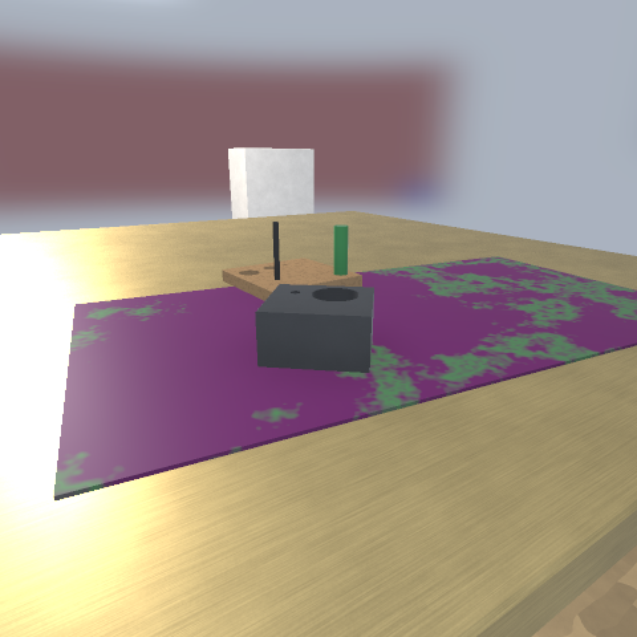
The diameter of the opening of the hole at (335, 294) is 3.3 cm.
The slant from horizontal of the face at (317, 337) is 90 degrees.
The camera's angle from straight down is 71 degrees.
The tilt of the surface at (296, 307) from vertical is 89 degrees.
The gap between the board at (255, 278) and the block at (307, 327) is 6.4 cm.
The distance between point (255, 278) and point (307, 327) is 19.1 cm.
